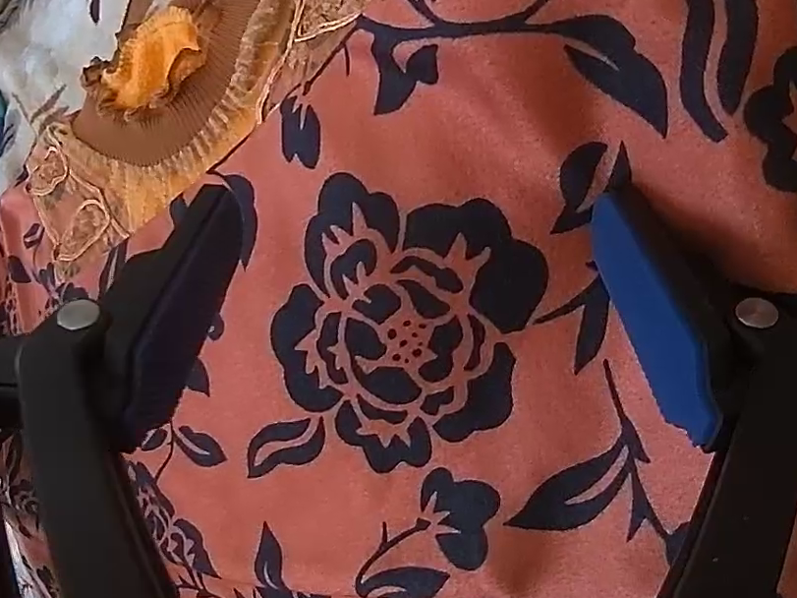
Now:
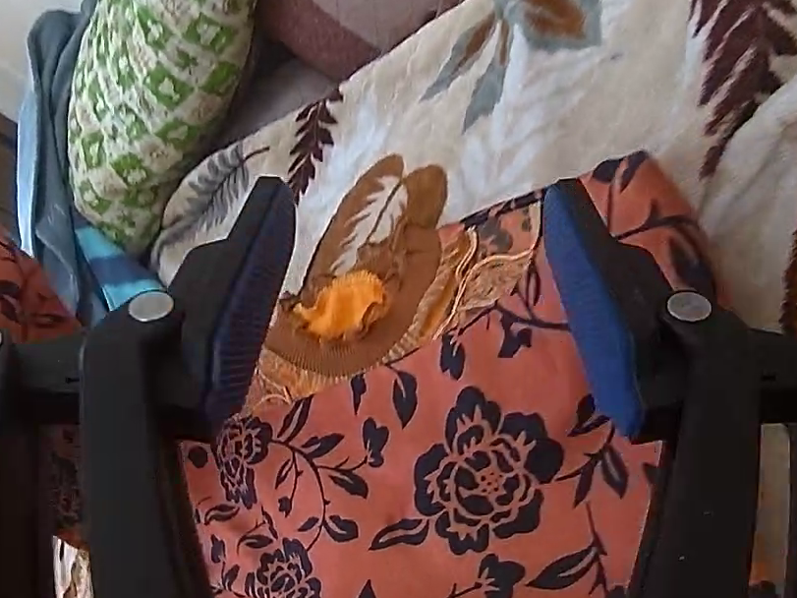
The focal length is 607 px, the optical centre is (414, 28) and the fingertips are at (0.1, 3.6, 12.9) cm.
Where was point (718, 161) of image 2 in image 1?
out of view
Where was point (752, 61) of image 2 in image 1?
out of view
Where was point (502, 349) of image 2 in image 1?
[381, 100]
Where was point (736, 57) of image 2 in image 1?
out of view
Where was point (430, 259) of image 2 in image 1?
out of view
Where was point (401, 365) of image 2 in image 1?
[228, 163]
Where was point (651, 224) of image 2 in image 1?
out of view
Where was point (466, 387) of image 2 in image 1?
[330, 176]
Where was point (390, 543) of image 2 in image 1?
[269, 465]
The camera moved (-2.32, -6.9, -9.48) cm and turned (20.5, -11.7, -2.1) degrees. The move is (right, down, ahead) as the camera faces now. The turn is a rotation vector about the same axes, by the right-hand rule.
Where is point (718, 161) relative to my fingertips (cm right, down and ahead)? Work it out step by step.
In image 1: out of view, so can't triangulate
Depth by eye ≈ 22.0 cm
Right of the camera ≈ 12.4 cm
Down from the camera ≈ 5.4 cm
From the fingertips = (right, down, depth) − fingertips = (12.4, 5.4, 22.0) − (0.1, 3.6, 12.9) = (12.3, 1.8, 9.1) cm
If I closed now, would that point be between the fingertips? no
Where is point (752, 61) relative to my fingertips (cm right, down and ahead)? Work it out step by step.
In image 1: out of view, so can't triangulate
Depth by eye ≈ 22.7 cm
Right of the camera ≈ 14.2 cm
Down from the camera ≈ 1.4 cm
From the fingertips = (right, down, depth) − fingertips = (14.2, 1.4, 22.7) − (0.1, 3.6, 12.9) = (14.1, -2.2, 9.8) cm
If I closed now, would that point be between the fingertips? no
